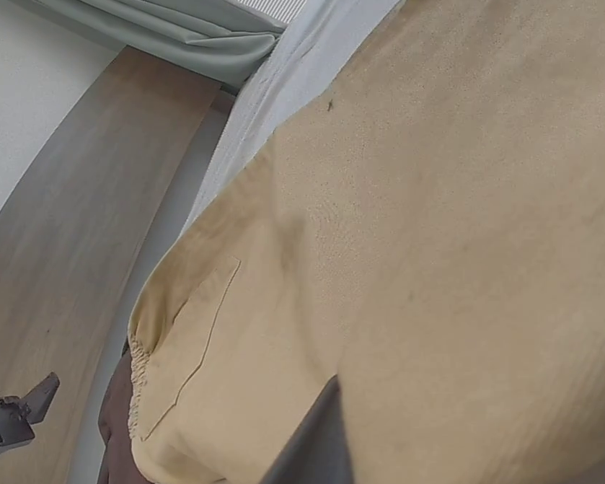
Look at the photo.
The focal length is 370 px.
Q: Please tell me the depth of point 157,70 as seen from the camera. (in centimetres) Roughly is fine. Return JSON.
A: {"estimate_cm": 122}
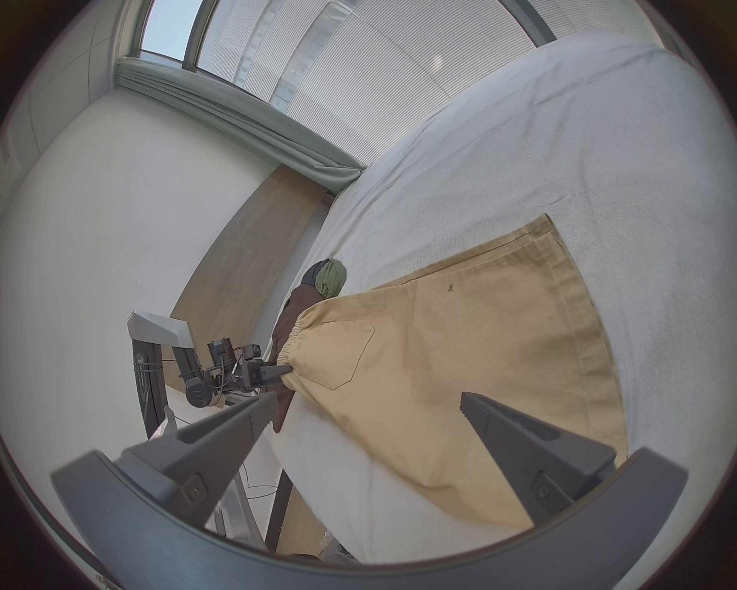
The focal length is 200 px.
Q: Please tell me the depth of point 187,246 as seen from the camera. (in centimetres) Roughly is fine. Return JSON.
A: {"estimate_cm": 80}
